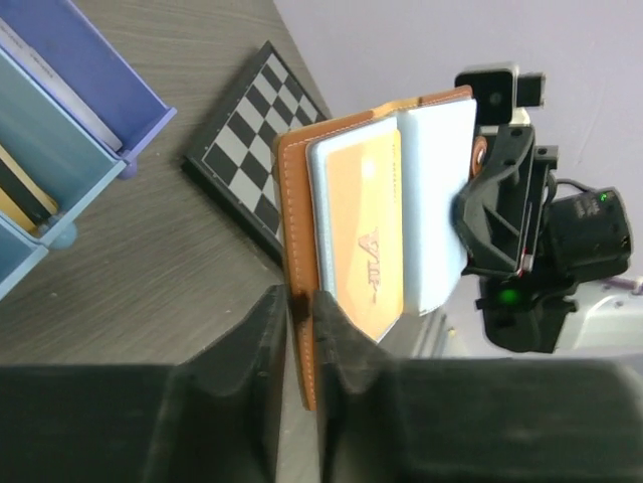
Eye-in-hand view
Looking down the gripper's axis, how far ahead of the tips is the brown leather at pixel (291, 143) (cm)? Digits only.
2.6

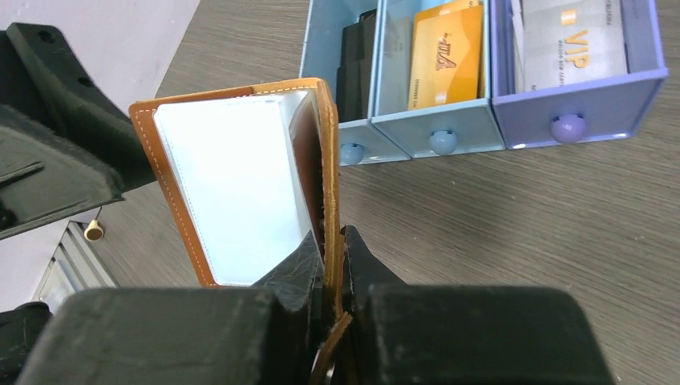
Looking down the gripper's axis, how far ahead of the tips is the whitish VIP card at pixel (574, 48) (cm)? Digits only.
13.6

